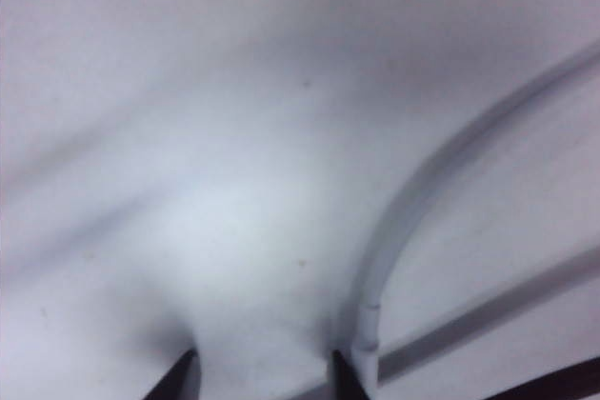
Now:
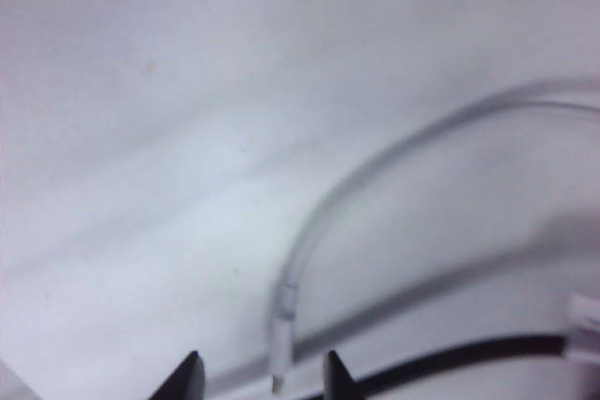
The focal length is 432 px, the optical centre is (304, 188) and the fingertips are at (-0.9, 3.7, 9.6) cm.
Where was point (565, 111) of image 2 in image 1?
out of view
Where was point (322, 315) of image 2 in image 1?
[405, 330]
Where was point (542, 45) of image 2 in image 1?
out of view
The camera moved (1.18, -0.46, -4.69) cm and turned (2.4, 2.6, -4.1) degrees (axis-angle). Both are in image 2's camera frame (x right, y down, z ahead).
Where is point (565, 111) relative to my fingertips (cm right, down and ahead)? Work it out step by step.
Match in image 1: out of view, so can't triangulate
Depth by eye ≈ 14.4 cm
Right of the camera = (x − centre x) × depth / focal length = (565 − 304) × 14.4 / 432 = 8.7 cm
Down from the camera = (y − centre y) × depth / focal length = (111 − 188) × 14.4 / 432 = -2.6 cm
From the fingertips = (right, down, depth) − fingertips = (8.7, -2.6, 14.4) − (-0.9, 3.7, 9.6) = (9.6, -6.3, 4.8) cm
Between the fingers? no
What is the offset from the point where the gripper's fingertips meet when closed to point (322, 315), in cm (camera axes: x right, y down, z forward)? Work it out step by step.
Match in image 1: (405, 330)
Lens distortion: small
Corrected for the turn = (405, 330) rotated by (-2.4, -2.6, 4.1) degrees = (375, 355)
Disparity in x = 375 − 322 = 53 px
Pixels from centre = 375 − 304 = 71 px
Depth = (focal length × move right − pixels from centre × move ahead) / disparity = (432 × 1.18 − 71 × (-4.69)) / 53 = (509.76 − (-332.99)) / 53 = 842.75 / 53 = 15.9 cm
Right of the camera = (x − centre x) × depth / focal length = (322 − 304) × 15.9 / 432 = 0.7 cm
Down from the camera = (y − centre y) × depth / focal length = (315 − 188) × 15.9 / 432 = 4.7 cm
From the fingertips = (right, down, depth) − fingertips = (0.7, 4.7, 15.9) − (-0.9, 3.7, 9.6) = (1.6, 1.0, 6.3) cm
Between the fingers? no
